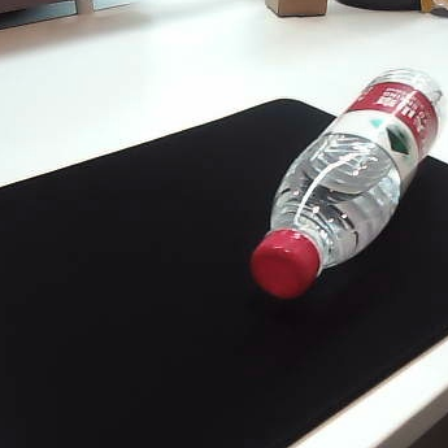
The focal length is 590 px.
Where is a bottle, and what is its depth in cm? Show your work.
Location: (340, 191)
Opposite edges: (309, 146), (386, 221)
Size in pixels = sqrt((386 - 309)^2 + (221 - 146)^2) = 107 px
Physical size ≈ 6.1 cm
Distance from the camera = focal length * physical size / size in pixels = 590 * 6.1 / 107 = 33.6 cm
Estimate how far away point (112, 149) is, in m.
0.465
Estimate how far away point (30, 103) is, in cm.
54.0
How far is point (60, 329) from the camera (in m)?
0.295
